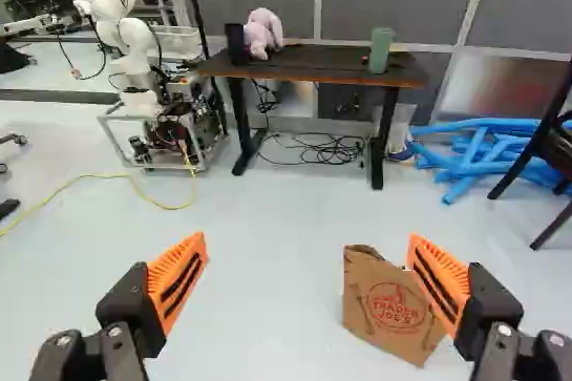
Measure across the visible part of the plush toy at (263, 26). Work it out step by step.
Real size: about 26.8 cm
Endpoints: (263, 8), (263, 59)
Apparent size = 59 - 8 = 51 px
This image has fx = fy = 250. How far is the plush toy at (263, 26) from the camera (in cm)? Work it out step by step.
Depth = focal length * real size / apparent size = 250 * 26.8 / 51 = 131.4 cm
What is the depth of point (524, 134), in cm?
163.2
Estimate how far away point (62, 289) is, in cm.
101.6
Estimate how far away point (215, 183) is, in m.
1.529
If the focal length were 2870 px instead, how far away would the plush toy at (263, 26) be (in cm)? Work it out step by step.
Depth = focal length * real size / apparent size = 2870 * 26.8 / 51 = 1508.2 cm
